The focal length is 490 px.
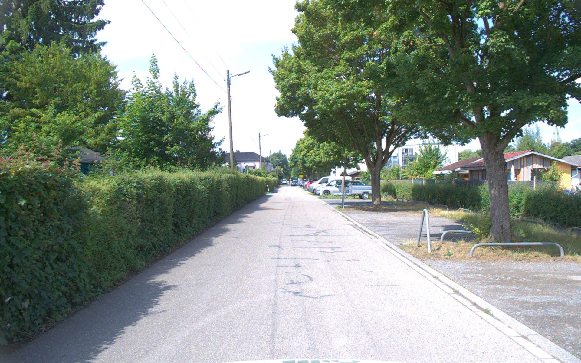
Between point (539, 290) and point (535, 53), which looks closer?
point (539, 290)

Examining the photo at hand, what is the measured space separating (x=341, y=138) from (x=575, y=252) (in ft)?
71.1

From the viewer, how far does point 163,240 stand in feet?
32.8

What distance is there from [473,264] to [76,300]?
22.0 feet

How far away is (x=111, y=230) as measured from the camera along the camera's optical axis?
7248 mm

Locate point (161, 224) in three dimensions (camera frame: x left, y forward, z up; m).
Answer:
(2.76, 10.12, -0.90)

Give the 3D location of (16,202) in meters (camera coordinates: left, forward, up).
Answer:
(2.52, 4.42, -0.21)

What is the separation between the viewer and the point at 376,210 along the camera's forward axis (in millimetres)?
23892

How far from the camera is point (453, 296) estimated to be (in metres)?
6.55

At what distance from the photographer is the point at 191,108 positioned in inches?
901

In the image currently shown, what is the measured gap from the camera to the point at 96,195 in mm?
7097

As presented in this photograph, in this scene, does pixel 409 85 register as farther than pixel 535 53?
Yes

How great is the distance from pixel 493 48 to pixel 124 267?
21.9 feet

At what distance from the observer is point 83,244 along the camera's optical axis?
616 cm

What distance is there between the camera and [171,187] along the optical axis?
11.6 metres

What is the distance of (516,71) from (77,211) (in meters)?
7.97

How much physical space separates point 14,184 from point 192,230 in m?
8.70

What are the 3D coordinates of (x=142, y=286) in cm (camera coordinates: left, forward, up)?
(216, 691, -145)

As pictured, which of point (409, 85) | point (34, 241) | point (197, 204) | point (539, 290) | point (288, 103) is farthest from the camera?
point (288, 103)

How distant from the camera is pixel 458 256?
31.9 ft

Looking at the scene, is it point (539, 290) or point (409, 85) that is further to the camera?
point (409, 85)

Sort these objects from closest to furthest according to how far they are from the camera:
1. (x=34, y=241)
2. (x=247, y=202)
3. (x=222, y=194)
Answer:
1. (x=34, y=241)
2. (x=222, y=194)
3. (x=247, y=202)

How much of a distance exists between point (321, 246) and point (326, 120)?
17.2 metres
